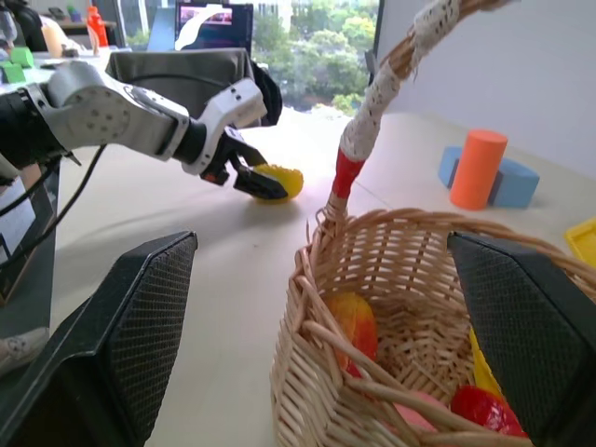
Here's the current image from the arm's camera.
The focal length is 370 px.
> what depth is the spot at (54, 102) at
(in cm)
30.4 cm.
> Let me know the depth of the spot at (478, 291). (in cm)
8.8 cm.
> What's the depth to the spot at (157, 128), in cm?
35.6 cm.
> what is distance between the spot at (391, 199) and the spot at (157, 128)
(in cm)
31.9 cm.
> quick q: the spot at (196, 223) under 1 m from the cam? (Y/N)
Y.
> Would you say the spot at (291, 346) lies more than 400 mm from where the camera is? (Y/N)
N.
